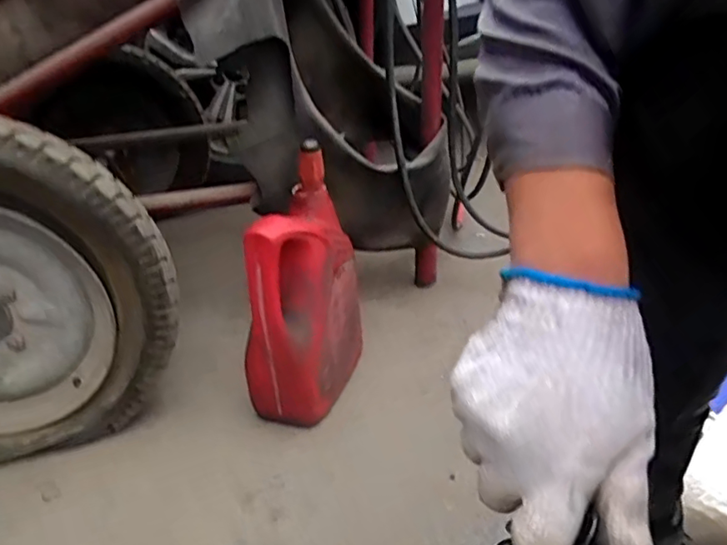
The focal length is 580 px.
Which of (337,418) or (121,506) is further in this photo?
(337,418)

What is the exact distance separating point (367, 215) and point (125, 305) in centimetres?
40.4

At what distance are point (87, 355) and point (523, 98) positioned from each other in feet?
2.22

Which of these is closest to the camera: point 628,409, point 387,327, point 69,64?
point 628,409

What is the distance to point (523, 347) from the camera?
0.28 m

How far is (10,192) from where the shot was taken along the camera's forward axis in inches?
25.81

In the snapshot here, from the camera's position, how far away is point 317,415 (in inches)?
30.50

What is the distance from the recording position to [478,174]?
1.17 metres

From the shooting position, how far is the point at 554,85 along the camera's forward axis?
0.31m

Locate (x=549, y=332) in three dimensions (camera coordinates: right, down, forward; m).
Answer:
(0.086, 0.028, 0.267)

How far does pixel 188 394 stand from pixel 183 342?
11.9 cm

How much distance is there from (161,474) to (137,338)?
0.17 metres

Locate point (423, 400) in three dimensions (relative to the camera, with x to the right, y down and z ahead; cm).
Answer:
(8.6, 18.3, 83.0)

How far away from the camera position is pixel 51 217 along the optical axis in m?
0.68

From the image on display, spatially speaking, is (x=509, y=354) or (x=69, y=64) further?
(x=69, y=64)

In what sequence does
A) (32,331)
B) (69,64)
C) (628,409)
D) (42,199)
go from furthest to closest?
(69,64) > (32,331) > (42,199) > (628,409)

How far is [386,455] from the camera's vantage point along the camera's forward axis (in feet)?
2.44

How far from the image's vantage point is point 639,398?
26.3 cm

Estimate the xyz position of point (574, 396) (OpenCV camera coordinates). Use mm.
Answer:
(95, 56, 260)

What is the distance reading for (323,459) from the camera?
0.74 meters

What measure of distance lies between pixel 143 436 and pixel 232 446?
132 millimetres

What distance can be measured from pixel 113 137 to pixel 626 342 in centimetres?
134.0

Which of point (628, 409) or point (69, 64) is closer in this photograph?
point (628, 409)
